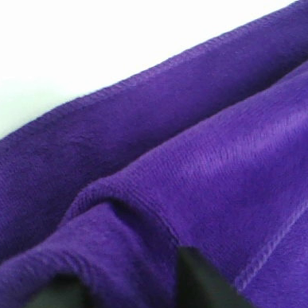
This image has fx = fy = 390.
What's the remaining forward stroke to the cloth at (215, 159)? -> 0.031 meters
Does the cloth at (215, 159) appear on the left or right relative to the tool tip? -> right
